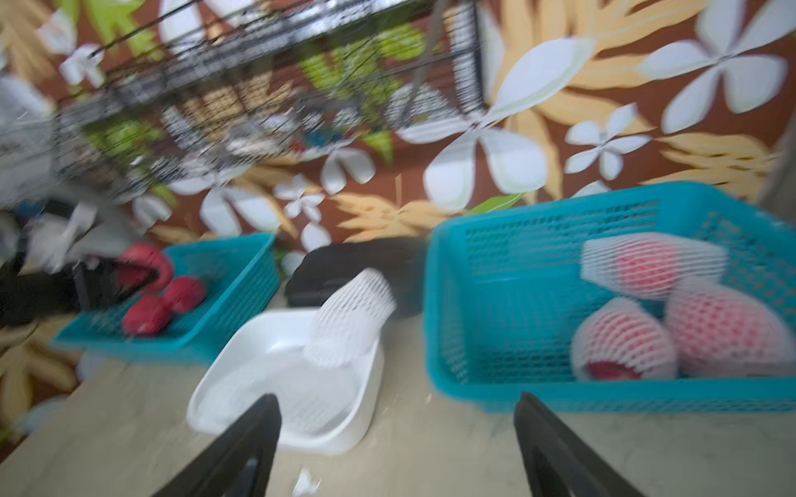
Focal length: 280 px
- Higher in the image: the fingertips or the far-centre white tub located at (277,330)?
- In the image, the far-centre white tub located at (277,330) appears higher than the fingertips.
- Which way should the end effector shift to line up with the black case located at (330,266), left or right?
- Measured against the claw, the black case located at (330,266) lies left.
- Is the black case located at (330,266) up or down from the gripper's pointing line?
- To aim directly at the black case located at (330,266), the end effector must shift, in its own frame, down.
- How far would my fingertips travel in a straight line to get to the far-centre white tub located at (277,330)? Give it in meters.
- From the fingertips, the distance to the far-centre white tub located at (277,330) comes to 0.416 meters.
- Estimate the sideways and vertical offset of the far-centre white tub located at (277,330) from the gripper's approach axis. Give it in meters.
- To center the far-centre white tub located at (277,330) on the tool axis, the gripper moves 0.196 meters left and 0.228 meters down.
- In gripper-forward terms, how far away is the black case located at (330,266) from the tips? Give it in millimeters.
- Ignoring sideways offset, the black case located at (330,266) is ahead of the fingertips along the approach axis by 368 millimeters.
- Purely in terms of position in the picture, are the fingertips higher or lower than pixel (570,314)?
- In the picture, the fingertips appear lower than pixel (570,314).
